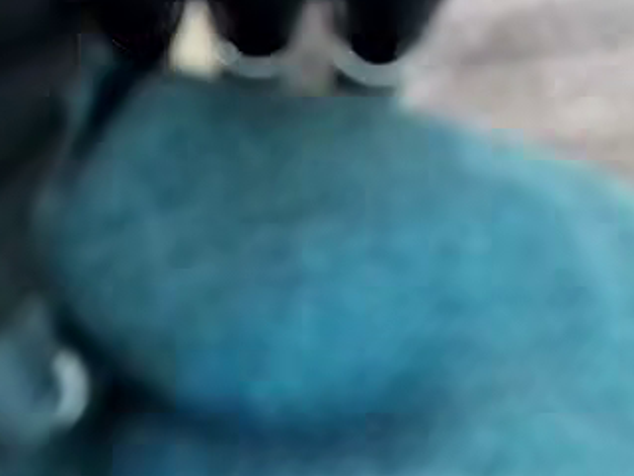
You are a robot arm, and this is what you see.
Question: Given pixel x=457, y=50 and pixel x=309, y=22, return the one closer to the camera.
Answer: Pixel x=309, y=22

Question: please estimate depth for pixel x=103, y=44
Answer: 0.111 m

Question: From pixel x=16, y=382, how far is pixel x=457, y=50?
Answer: 0.301 m

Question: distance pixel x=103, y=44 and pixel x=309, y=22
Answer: 0.040 m

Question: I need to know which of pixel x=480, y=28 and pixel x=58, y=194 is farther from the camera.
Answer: Pixel x=480, y=28

